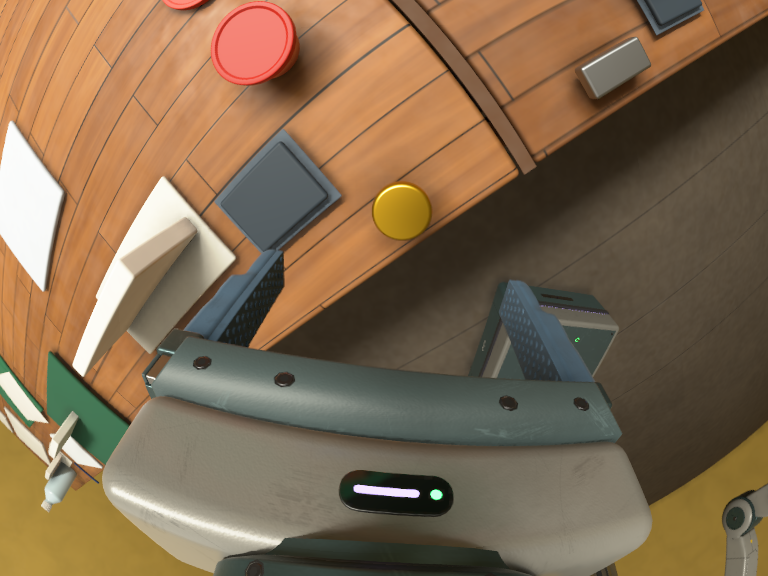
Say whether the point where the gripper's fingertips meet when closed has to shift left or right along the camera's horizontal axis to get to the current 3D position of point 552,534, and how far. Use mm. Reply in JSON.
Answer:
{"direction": "right", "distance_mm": 23}

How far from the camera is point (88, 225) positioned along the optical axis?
0.365 metres

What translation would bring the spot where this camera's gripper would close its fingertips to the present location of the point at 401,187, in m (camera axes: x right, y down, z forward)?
(0.010, -0.086, 0.126)

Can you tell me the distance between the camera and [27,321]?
48.7cm

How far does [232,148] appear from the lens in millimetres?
317

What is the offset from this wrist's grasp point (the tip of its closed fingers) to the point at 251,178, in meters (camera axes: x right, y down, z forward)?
(-0.140, -0.108, 0.149)

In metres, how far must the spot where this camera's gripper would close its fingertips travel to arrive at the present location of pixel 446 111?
0.218

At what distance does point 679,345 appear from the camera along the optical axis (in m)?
1.340

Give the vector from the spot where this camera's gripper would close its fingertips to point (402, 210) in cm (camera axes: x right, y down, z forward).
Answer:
(1.1, -6.7, 13.6)

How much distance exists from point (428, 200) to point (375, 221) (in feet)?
0.172

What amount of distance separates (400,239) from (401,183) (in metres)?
0.053

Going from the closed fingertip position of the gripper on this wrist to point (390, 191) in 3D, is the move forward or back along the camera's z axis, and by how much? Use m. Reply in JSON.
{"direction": "forward", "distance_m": 0.128}

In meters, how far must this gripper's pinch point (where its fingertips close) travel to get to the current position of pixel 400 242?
0.204

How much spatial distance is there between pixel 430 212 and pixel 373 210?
52 mm

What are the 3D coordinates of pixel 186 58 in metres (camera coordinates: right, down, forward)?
(-0.216, -0.250, 0.264)

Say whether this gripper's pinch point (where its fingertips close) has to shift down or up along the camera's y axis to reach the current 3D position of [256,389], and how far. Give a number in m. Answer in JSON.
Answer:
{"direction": "down", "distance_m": 0.024}

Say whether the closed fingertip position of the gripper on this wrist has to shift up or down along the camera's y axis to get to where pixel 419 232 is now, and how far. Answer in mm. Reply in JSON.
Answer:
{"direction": "up", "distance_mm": 49}

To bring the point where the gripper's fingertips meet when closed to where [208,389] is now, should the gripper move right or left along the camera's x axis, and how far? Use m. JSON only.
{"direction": "left", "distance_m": 0.043}

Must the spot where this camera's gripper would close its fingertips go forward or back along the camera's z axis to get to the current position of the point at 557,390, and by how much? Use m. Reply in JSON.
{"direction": "back", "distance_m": 0.089}

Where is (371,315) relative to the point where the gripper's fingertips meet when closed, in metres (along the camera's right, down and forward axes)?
(-0.055, 0.111, 1.161)
